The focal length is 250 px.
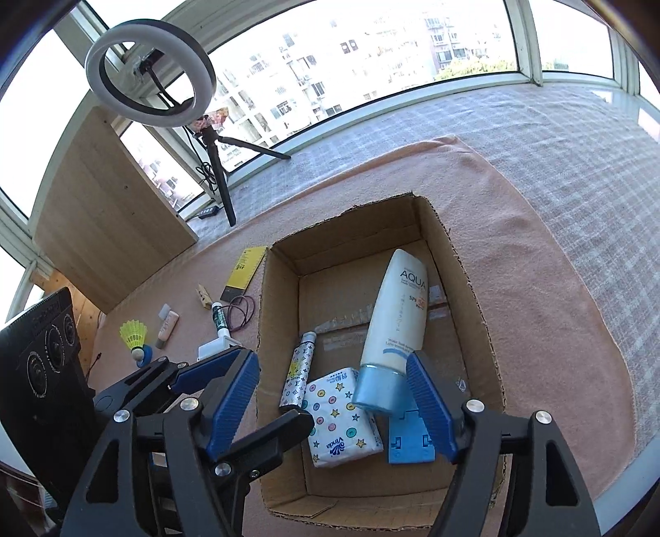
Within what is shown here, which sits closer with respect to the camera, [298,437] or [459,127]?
[298,437]

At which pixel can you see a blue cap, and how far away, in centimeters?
[382, 388], 16.5 centimeters

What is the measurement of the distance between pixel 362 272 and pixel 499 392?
0.18m

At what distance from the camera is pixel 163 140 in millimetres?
379

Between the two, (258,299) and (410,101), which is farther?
(410,101)

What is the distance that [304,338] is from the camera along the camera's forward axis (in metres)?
0.25

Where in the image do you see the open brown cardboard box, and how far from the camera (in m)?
[470, 299], 0.158 m

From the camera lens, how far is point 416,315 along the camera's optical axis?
0.20 metres

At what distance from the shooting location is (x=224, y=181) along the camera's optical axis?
0.42 meters

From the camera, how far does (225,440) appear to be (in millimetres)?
69

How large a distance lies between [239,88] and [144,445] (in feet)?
2.02

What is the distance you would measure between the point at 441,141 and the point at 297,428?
0.42m

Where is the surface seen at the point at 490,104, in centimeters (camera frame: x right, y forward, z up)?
(33.1, 34.8, 37.8)

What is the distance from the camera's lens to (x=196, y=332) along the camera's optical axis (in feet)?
1.16

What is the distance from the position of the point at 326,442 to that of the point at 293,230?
0.29 meters

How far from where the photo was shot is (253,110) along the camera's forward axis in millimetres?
450

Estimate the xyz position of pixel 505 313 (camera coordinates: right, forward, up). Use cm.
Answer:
(15.8, 19.1, -2.4)

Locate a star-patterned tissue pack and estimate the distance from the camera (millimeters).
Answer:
(342, 417), 176 millimeters

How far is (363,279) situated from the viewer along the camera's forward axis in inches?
10.53

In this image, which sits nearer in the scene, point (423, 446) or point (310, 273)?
point (423, 446)

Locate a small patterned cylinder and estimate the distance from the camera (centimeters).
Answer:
(298, 378), 20.9 centimeters
